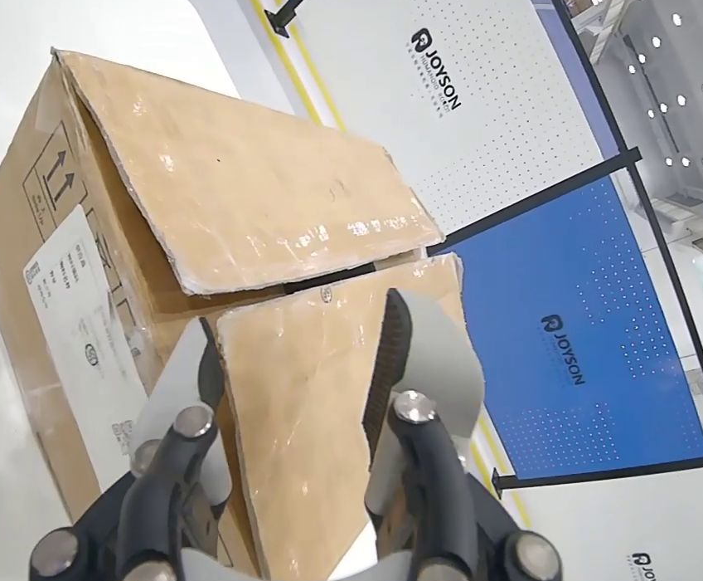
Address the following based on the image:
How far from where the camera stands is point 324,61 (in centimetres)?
222.7

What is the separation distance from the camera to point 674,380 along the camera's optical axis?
6.193ft

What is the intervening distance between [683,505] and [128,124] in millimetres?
2770

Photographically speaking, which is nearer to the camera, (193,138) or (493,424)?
(193,138)

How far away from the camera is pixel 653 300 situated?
6.073 ft

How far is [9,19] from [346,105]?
210.9 cm

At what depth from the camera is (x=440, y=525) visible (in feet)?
0.22

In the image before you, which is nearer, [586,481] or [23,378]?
[23,378]

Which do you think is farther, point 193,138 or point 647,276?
point 647,276

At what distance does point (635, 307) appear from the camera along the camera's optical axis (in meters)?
1.89

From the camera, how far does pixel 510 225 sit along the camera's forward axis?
6.735ft

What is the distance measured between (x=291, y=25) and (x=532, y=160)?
1.50 meters

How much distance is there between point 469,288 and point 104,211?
7.287ft

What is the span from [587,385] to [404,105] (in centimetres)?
168.8

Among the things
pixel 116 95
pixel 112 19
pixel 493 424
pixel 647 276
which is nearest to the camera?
pixel 116 95

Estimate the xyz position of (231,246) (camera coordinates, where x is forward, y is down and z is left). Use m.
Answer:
(0.161, -0.015, 0.050)

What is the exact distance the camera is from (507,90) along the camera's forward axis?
1.86 m

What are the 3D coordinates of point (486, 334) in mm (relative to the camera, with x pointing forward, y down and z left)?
(2264, 275, -724)

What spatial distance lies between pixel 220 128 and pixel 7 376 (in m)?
0.20

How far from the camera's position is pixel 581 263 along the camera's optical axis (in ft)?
6.39

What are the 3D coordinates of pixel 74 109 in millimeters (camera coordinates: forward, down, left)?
(142, -69, 107)

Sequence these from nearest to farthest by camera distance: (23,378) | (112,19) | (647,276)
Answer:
(23,378), (112,19), (647,276)

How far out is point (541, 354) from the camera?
215.0 centimetres
